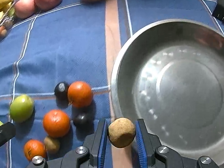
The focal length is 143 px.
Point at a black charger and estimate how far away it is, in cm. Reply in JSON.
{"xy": [222, 9], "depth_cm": 21.8}
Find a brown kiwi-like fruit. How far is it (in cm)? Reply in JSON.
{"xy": [122, 133], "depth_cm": 10.3}
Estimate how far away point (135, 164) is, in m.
0.17
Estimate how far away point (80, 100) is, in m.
0.18
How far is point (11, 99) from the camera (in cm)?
22.2
